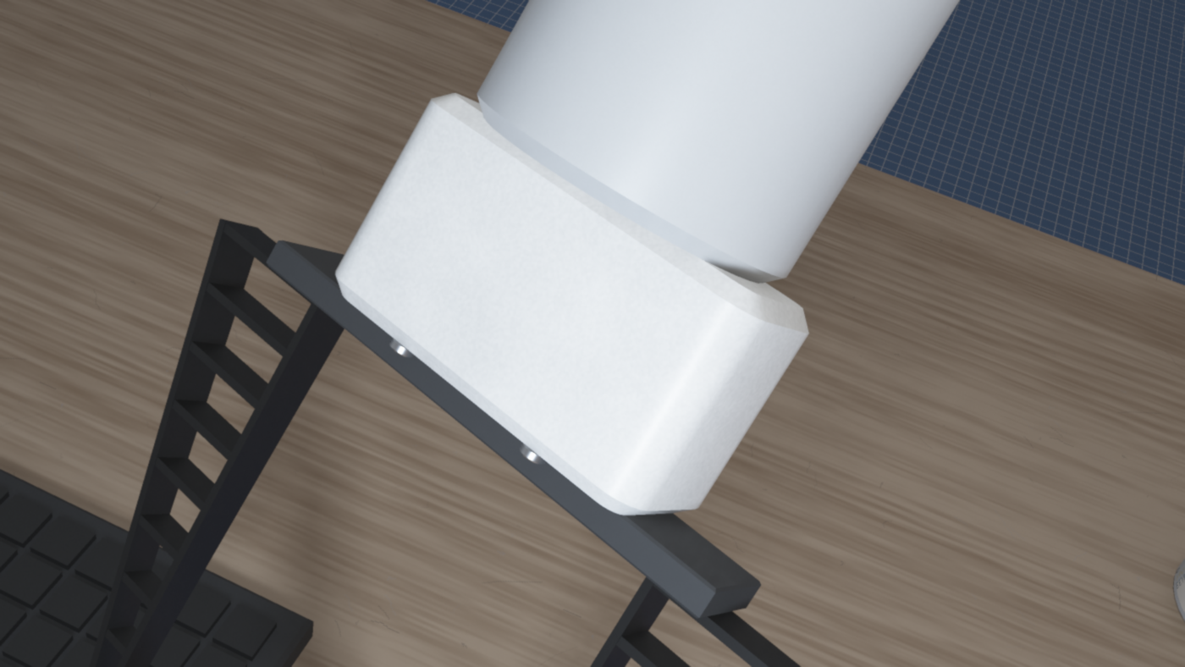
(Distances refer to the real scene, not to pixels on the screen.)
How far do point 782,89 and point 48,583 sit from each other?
0.373 m

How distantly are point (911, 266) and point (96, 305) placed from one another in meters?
0.403

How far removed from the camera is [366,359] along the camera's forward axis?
0.610 m

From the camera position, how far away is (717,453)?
239 mm

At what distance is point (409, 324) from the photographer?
247 mm

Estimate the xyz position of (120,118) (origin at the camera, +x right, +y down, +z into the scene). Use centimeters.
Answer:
(-23.7, -10.8, 69.2)

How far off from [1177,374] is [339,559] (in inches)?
17.06

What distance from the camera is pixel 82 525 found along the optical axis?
1.671 feet

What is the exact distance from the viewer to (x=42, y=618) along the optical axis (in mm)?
481

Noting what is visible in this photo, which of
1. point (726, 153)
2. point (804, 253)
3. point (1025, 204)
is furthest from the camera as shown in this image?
point (1025, 204)

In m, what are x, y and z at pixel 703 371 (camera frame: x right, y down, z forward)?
(0.018, 0.006, 0.221)

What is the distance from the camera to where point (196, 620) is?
48.7cm

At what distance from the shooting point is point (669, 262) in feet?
0.734

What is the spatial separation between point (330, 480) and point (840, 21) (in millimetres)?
392

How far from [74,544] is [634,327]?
0.345m

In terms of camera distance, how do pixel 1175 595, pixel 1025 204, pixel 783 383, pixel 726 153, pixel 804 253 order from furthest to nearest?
pixel 1025 204
pixel 804 253
pixel 783 383
pixel 1175 595
pixel 726 153

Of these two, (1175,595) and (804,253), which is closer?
(1175,595)

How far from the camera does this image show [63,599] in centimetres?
48.4

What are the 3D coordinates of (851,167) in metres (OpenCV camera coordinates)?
(0.044, -0.028, 0.234)

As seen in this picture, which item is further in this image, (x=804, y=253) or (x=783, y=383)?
(x=804, y=253)

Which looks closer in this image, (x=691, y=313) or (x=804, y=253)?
(x=691, y=313)

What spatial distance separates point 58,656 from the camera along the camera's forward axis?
47.1 cm

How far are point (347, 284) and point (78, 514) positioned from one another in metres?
0.306
